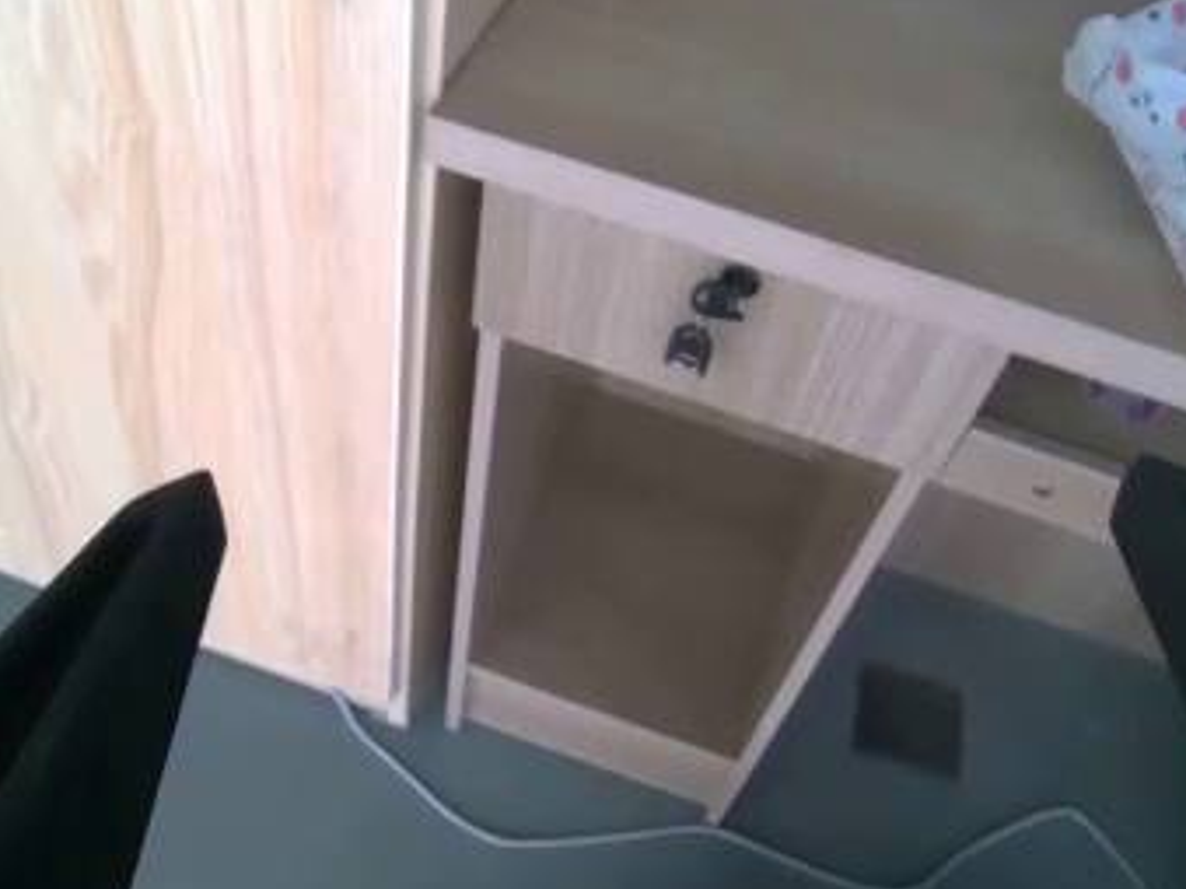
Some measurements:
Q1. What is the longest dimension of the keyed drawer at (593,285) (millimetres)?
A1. 261 millimetres

